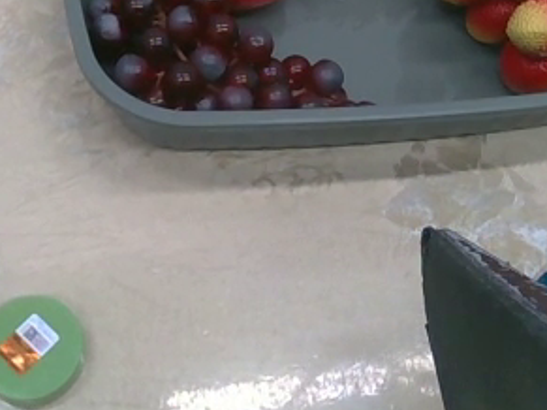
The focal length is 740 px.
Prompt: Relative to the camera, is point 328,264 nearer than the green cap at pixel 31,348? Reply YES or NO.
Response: NO

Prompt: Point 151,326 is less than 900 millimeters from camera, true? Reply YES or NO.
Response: YES

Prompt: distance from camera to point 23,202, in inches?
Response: The camera is 15.5 inches from point 23,202.

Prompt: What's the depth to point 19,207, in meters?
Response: 0.393 meters or so.

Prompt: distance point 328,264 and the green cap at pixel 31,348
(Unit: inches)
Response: Roughly 6.3 inches.

